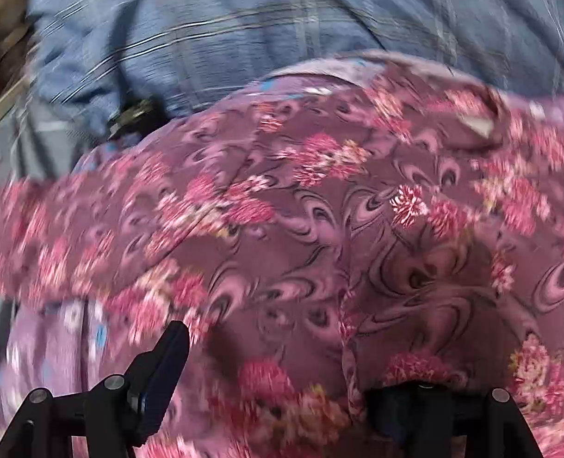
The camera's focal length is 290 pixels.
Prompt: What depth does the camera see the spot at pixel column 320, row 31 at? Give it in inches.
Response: 9.2

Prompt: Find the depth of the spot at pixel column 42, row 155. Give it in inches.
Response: 10.5

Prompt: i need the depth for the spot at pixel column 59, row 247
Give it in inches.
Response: 7.7

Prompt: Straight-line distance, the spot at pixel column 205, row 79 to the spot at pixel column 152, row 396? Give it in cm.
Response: 32.5

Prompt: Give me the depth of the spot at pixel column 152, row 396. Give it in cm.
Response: 6.9

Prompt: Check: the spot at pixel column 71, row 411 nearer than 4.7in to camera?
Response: Yes.

